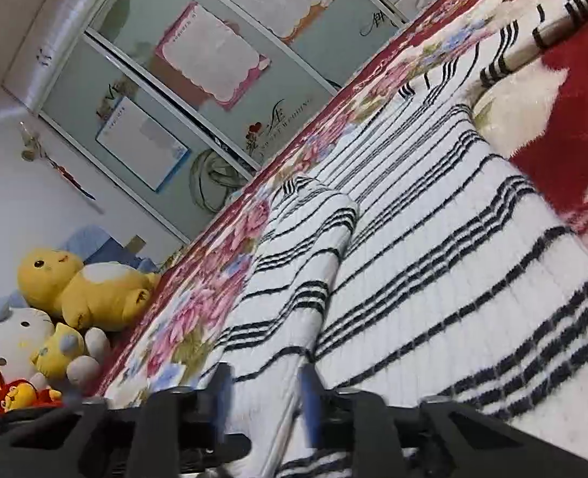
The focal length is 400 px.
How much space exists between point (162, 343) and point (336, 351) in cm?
60.0

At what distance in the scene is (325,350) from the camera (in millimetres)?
229

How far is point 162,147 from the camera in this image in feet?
8.436

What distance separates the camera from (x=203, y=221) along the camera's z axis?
2803mm

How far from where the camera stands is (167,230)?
2845 mm

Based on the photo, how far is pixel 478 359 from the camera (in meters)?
0.132

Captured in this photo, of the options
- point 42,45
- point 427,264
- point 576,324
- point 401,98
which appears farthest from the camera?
point 42,45

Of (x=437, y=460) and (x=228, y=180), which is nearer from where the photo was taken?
(x=437, y=460)

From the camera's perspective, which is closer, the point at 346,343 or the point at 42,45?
the point at 346,343

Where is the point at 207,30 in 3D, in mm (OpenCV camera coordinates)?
(-506, -1294, 2209)

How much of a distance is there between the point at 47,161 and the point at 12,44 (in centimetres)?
102.9

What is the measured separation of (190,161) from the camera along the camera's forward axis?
2.601 metres

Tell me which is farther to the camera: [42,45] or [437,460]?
[42,45]

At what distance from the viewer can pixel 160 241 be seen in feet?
8.945

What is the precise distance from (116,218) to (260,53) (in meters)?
1.414

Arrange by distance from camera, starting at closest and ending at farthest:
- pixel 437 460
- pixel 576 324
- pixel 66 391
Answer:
pixel 437 460 < pixel 576 324 < pixel 66 391

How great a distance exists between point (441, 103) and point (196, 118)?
91.11 inches

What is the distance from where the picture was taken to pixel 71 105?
8.110ft

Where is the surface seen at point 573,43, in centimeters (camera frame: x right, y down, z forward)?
(23.2, -16.7, 24.5)

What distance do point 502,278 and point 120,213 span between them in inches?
107.69

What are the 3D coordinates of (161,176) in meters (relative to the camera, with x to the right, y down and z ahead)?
(-0.911, -0.448, 2.670)

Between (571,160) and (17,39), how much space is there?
3.282 metres

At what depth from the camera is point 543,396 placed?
98 millimetres
